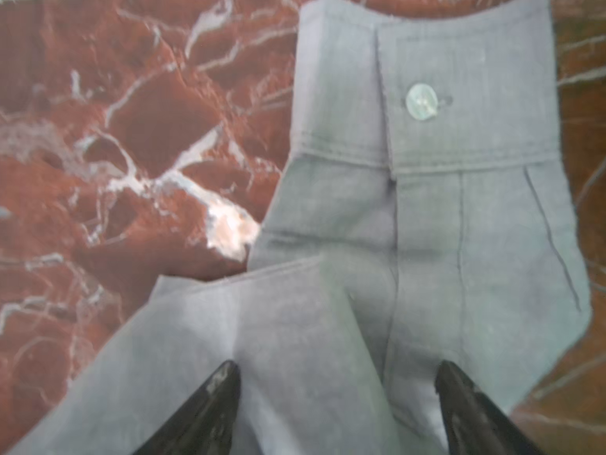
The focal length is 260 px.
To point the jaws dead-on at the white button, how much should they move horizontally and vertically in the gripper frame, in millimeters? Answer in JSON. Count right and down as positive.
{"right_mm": 34, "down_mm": -81}
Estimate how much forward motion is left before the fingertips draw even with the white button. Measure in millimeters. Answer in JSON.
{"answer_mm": 47}
